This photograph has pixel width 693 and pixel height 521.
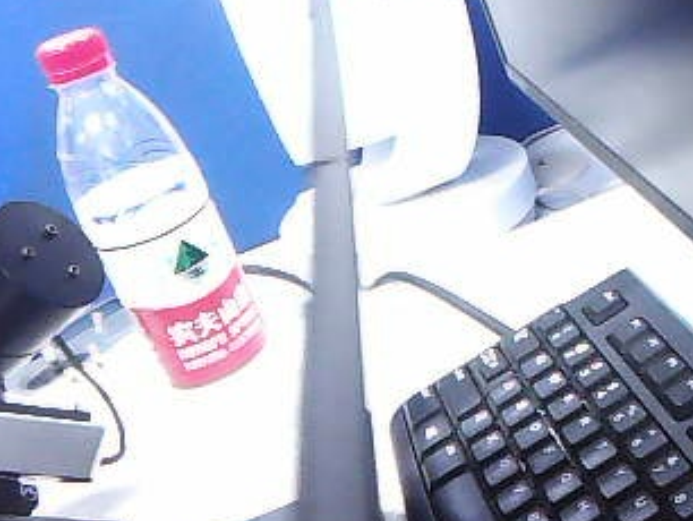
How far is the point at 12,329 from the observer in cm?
50.8

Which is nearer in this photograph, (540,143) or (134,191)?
(134,191)

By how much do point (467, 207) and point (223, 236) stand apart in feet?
0.793

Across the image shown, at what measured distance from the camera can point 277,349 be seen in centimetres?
60.4

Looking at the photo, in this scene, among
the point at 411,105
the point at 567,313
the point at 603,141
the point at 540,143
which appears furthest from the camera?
the point at 540,143

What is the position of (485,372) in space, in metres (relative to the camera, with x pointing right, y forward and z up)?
(0.067, 0.493, -0.054)

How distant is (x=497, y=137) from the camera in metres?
0.828

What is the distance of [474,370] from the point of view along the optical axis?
504 millimetres

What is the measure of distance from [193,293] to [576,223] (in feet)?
0.790

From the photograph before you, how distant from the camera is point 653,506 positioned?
36.2 centimetres

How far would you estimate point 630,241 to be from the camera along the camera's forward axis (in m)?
0.585

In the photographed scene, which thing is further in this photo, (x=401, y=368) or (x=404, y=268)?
(x=404, y=268)

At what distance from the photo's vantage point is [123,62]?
2.719 feet

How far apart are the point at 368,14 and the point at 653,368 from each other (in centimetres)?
34.4

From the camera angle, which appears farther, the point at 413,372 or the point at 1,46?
the point at 1,46

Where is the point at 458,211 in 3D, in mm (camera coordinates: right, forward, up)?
(80, 737, 35)

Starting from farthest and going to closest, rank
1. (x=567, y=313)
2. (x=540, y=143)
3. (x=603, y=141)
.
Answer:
(x=540, y=143)
(x=567, y=313)
(x=603, y=141)

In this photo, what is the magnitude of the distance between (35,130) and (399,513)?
532 mm

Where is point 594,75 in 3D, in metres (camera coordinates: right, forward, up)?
(0.089, 0.361, 0.066)

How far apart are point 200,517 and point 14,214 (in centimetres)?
17.2

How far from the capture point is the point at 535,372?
47.0 centimetres

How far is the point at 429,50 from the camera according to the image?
666 millimetres

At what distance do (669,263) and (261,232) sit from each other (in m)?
0.420
